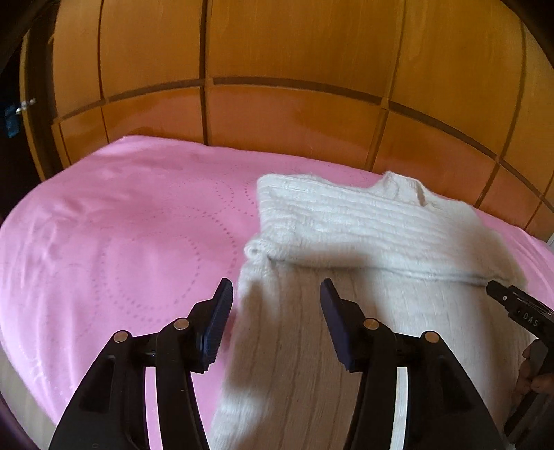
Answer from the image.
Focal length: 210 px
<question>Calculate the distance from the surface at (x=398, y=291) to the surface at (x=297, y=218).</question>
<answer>0.128m</answer>
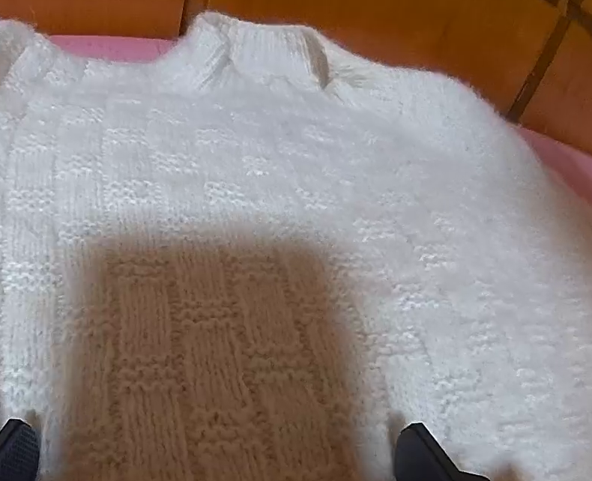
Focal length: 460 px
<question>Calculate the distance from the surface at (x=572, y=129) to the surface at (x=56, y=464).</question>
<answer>0.637m</answer>
